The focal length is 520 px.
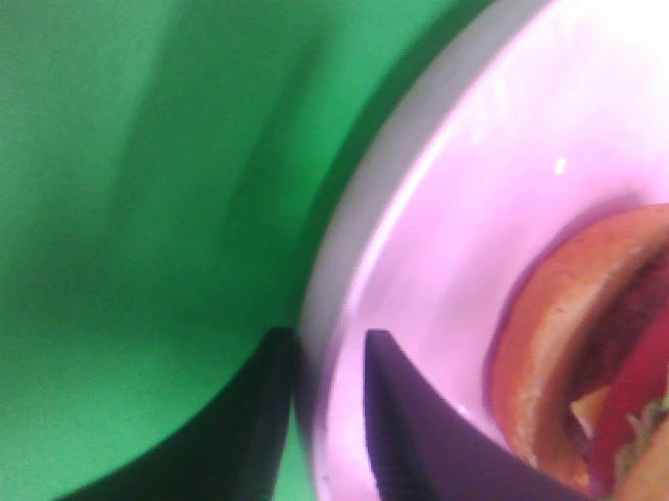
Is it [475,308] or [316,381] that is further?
[475,308]

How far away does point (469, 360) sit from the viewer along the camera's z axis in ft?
0.534

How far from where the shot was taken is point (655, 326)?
0.137 metres

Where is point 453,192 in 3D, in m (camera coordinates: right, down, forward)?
(0.030, -0.010, 0.131)

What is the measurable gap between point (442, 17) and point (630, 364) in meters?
0.100

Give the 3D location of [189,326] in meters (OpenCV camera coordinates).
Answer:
(-0.032, 0.021, 0.115)

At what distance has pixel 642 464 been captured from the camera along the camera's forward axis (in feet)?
0.412

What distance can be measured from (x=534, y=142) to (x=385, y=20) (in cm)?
5.3

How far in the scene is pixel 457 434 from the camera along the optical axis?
80 mm

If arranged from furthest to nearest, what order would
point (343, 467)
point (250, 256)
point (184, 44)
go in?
1. point (343, 467)
2. point (250, 256)
3. point (184, 44)

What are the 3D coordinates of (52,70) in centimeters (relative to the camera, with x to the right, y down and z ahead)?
(-4.5, -2.6, 8.4)

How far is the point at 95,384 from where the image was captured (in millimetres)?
109

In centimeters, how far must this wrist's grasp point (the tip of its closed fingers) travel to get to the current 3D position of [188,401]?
3.5

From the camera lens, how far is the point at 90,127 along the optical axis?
0.296 ft

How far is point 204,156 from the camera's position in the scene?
0.336ft

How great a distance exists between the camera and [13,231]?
0.295ft

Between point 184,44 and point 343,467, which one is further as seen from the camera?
point 343,467

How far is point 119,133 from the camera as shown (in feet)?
0.305

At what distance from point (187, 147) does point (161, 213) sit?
14 mm

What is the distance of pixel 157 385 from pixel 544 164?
0.114 metres

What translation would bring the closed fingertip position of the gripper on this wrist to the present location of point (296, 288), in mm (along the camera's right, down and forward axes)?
(-9, -17, 7)

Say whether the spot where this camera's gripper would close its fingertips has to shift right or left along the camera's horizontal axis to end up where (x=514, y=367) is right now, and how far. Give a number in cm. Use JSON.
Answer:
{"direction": "right", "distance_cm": 5.4}

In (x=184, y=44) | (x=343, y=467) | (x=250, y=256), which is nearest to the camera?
(x=184, y=44)

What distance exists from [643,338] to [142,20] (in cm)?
13.9

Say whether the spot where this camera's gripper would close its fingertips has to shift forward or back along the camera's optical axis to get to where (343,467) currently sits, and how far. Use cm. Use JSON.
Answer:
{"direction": "forward", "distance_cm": 2.5}

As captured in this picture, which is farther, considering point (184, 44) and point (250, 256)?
point (250, 256)

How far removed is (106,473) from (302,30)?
0.104 metres
